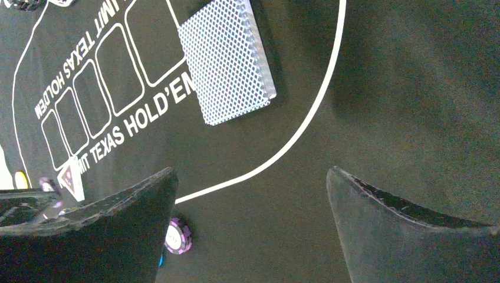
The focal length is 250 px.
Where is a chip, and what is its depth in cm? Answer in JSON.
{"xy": [177, 238], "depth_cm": 27.5}
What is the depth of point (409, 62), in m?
0.149
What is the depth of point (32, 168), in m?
0.515
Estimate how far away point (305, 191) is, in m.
0.197
